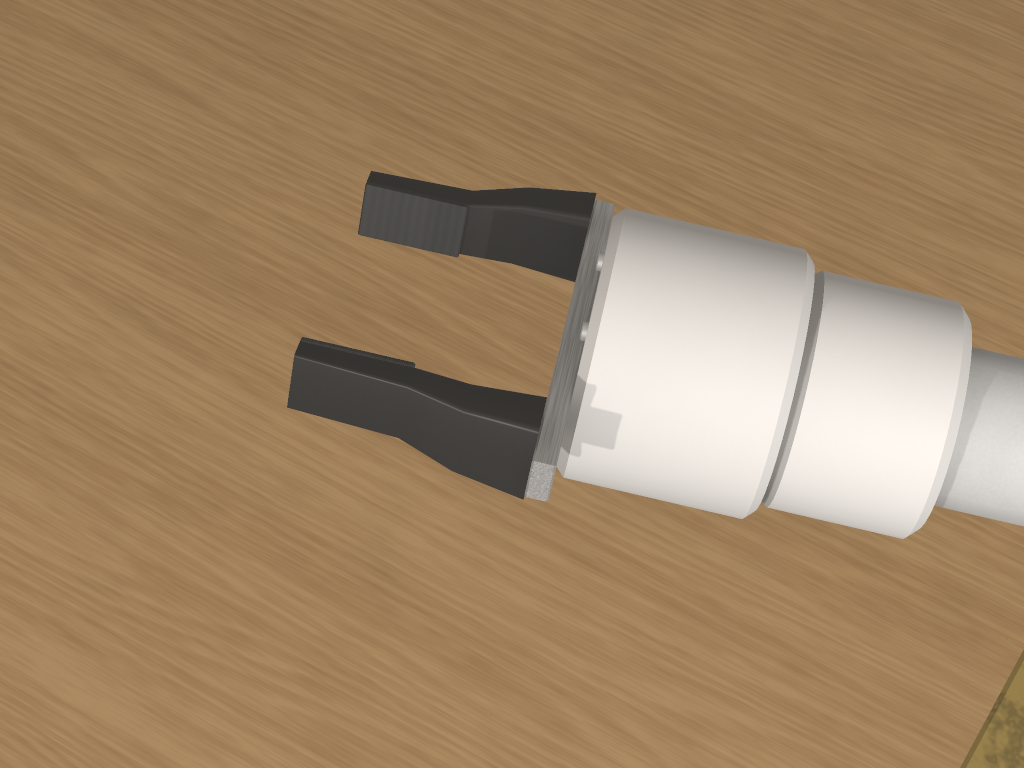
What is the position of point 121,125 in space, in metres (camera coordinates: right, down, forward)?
(-0.379, -0.251, 2.127)

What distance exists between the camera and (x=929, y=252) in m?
2.06

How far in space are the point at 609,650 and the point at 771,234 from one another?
477 mm

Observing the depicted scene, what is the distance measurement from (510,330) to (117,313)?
0.36 m

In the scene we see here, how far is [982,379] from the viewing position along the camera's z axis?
559 millimetres

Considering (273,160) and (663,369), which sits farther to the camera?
(273,160)

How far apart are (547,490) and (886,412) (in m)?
0.09

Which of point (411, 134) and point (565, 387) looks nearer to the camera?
point (565, 387)

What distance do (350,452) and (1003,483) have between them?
1378 mm

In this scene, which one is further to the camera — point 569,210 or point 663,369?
point 569,210

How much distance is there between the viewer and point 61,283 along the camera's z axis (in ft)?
6.60

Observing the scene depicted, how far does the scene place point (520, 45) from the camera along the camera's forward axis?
2204 millimetres

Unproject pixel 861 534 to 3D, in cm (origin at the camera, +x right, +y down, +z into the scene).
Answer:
(29.9, 12.9, 187.3)

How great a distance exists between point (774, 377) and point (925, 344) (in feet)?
0.13

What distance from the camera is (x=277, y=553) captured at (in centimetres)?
184.7

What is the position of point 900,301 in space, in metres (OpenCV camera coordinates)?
(0.099, -0.021, 0.561)

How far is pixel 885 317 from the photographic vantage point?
554 mm

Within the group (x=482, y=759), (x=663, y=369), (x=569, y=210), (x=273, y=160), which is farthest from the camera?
(x=273, y=160)

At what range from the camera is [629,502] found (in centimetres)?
188.6

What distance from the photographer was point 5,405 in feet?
6.33

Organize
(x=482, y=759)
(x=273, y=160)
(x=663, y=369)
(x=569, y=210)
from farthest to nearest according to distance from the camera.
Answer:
1. (x=273, y=160)
2. (x=482, y=759)
3. (x=569, y=210)
4. (x=663, y=369)

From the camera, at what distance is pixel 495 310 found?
2.00 metres

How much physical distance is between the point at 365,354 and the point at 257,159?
1.59 metres
